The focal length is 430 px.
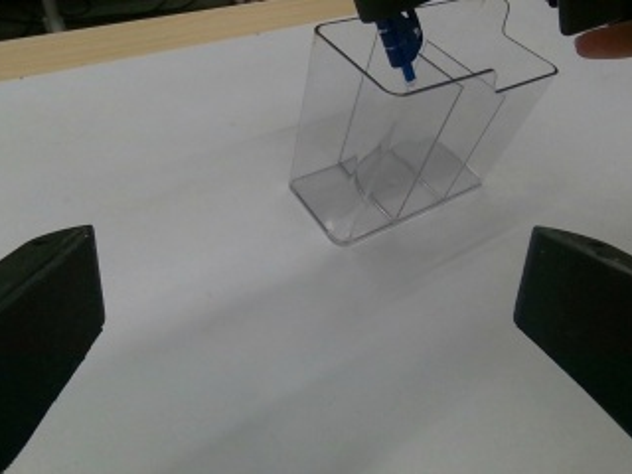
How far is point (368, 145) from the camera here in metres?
0.19

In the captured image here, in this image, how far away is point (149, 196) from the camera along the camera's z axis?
246 mm

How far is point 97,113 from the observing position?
0.28m

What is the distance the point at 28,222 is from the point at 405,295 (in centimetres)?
20.9

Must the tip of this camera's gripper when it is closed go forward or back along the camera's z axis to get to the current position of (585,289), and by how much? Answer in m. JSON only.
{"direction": "back", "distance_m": 0.031}

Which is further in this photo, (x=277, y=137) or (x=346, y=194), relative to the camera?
(x=277, y=137)

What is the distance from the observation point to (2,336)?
57 mm

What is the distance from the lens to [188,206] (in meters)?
0.25

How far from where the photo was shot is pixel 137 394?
0.18m

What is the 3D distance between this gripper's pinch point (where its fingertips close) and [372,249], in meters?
0.14

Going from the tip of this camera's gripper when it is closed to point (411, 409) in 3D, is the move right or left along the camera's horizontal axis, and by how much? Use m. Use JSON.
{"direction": "right", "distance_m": 0.042}

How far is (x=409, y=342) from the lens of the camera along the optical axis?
0.715ft

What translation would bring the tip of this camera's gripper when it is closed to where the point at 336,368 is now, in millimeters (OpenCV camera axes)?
(9, 55, 89)

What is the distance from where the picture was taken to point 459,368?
0.702ft

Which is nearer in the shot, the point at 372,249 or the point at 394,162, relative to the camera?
the point at 394,162

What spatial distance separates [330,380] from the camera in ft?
0.65

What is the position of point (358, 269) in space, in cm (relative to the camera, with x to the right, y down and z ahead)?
(2.3, 1.8, 24.0)

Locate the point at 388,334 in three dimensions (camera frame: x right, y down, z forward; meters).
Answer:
(0.036, 0.049, 0.218)

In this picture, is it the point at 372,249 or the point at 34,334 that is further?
the point at 372,249

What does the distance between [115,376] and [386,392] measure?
12.2 centimetres

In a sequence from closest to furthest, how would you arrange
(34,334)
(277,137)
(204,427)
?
(34,334)
(204,427)
(277,137)

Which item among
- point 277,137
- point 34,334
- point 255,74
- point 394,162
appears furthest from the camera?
point 255,74

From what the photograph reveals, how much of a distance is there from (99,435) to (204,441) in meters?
0.04

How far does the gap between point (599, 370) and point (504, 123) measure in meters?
0.20

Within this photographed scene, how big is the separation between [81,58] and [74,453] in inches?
12.64

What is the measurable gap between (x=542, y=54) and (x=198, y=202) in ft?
1.29

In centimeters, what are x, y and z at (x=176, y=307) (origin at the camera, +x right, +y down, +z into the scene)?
(-6.9, 3.5, 20.6)
